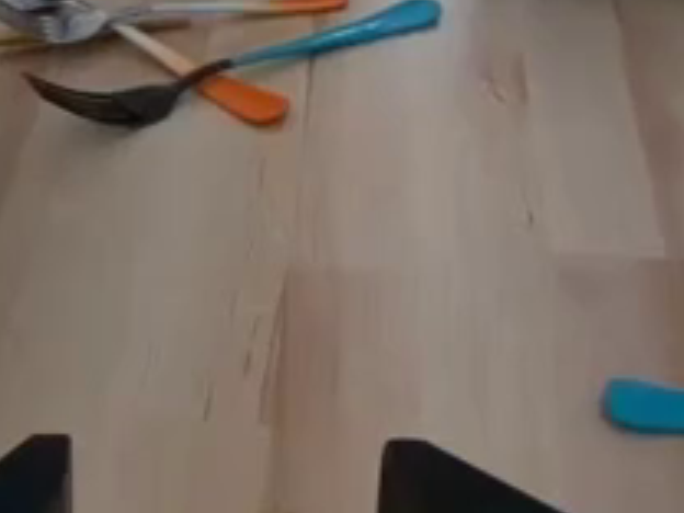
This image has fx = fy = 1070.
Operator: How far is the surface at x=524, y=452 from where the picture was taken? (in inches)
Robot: ~13 in
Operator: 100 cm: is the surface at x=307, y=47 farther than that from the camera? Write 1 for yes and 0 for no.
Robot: 0
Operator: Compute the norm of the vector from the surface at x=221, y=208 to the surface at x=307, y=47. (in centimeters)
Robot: ~11 cm
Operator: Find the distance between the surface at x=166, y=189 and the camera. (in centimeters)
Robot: ~41 cm
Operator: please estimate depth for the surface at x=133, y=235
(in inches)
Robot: ~15 in
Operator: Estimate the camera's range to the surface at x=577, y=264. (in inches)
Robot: ~16 in
